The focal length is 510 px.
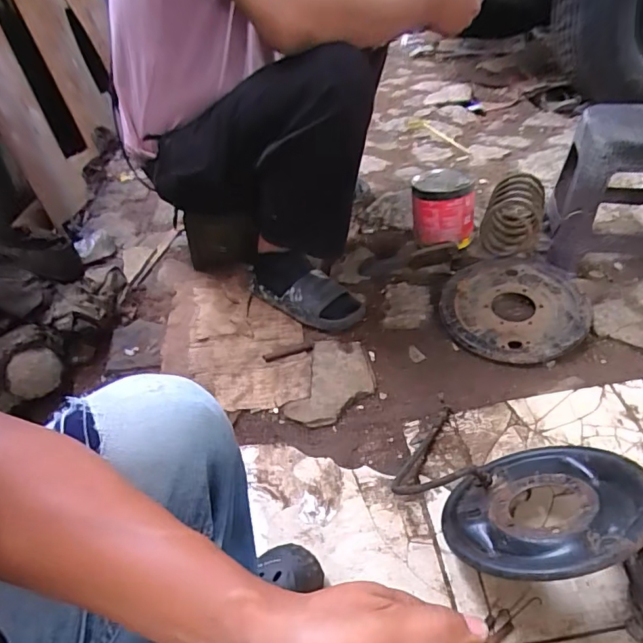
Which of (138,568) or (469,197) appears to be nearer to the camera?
(138,568)

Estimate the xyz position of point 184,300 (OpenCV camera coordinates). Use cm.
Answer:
(-31.1, -4.3, 119.0)

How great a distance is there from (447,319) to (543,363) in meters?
0.208

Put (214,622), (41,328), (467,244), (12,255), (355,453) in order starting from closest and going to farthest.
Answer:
(214,622)
(355,453)
(41,328)
(12,255)
(467,244)

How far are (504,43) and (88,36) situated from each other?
5.974 ft

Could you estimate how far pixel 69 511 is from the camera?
0.271 metres

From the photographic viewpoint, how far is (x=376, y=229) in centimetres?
141.6

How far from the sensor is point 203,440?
1.238 ft

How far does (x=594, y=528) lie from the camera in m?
0.585

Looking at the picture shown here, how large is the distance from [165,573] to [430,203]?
1100 millimetres

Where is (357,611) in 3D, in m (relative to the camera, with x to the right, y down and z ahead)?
(0.017, 0.138, 0.228)

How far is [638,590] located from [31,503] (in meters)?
0.647

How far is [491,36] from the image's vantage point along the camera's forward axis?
231.6 cm

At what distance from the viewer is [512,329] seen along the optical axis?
1.029 metres

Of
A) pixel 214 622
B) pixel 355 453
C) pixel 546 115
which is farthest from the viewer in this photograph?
pixel 546 115

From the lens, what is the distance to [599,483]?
0.680 metres

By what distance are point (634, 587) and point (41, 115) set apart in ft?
5.393

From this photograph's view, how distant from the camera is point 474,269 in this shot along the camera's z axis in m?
1.178

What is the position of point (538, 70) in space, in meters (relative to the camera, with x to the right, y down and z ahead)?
(0.964, -1.094, 2.330)

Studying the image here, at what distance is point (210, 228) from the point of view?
1.167 meters

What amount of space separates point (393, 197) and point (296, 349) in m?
0.693

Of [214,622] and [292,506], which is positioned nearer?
[214,622]

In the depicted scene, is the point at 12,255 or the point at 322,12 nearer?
the point at 322,12
